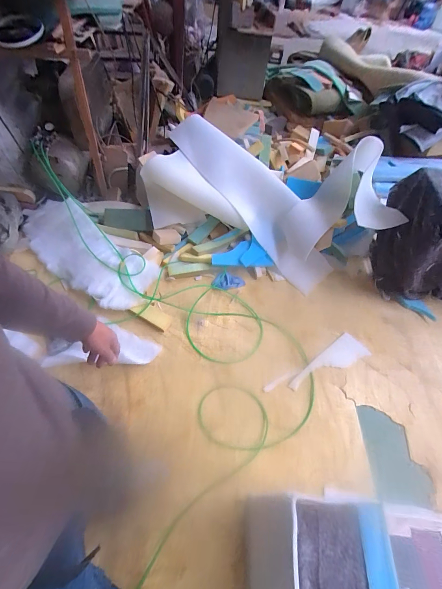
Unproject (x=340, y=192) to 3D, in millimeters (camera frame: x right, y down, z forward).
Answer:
(724, -615, 1735)

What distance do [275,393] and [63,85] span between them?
83.69 inches

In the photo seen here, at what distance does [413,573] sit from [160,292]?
1525mm

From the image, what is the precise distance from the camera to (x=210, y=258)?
1866 mm

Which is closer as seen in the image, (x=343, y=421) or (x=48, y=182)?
(x=343, y=421)

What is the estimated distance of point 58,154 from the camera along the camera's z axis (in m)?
1.759

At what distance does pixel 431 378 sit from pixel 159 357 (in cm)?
141.4

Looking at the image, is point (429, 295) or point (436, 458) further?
point (429, 295)

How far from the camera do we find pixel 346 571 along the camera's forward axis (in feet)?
1.752

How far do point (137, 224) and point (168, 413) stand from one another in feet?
3.934

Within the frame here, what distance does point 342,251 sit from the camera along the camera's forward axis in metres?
1.889

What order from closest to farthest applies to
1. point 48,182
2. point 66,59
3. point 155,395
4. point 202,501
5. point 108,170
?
point 202,501 < point 155,395 < point 66,59 < point 48,182 < point 108,170

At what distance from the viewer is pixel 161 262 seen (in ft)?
5.991

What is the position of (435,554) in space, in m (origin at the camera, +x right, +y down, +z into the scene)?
(0.666, 0.809, 0.893)

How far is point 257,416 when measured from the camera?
136.9cm

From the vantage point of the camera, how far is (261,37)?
2.065 metres

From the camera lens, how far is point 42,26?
1334 mm

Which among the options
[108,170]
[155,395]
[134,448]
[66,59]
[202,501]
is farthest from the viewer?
[108,170]

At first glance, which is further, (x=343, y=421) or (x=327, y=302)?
(x=327, y=302)

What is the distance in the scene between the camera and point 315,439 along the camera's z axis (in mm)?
1386

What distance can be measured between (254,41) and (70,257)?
6.899 feet

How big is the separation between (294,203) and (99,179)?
141.2 centimetres

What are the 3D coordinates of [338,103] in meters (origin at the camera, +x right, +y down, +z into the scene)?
(0.970, -1.572, 2.362)
